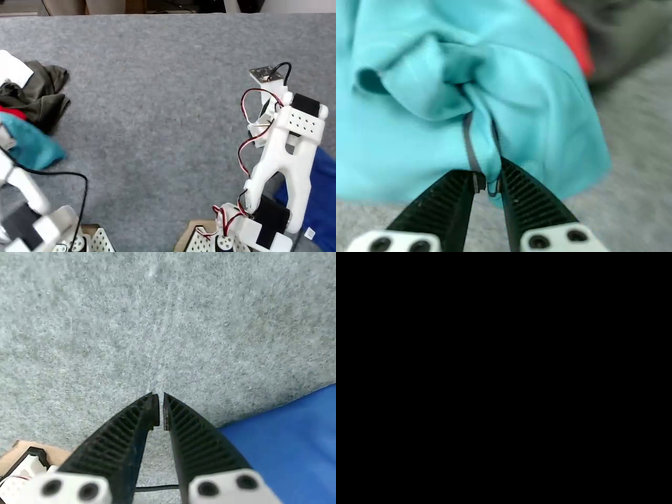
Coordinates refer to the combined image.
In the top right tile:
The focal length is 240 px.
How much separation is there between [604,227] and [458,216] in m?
0.18

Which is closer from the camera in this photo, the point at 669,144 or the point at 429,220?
the point at 429,220

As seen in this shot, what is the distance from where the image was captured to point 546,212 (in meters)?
0.09

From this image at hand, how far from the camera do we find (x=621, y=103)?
0.624ft

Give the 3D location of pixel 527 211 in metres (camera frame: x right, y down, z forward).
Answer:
(0.011, 0.032, 0.088)

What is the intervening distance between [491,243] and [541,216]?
161mm

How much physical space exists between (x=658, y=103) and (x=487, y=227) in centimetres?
17.9

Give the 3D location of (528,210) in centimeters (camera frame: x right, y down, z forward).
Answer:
(1.1, 3.2, 8.8)

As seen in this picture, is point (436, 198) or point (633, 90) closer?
point (436, 198)

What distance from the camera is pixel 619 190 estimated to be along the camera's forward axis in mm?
206

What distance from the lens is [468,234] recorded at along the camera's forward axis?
22.3cm

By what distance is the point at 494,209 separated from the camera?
0.710 ft

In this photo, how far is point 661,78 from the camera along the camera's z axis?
0.18 m

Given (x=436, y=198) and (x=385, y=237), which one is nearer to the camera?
(x=385, y=237)

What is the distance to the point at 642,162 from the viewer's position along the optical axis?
0.655ft

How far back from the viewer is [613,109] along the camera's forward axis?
0.19 m

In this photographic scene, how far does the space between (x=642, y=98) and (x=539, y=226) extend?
0.15 metres
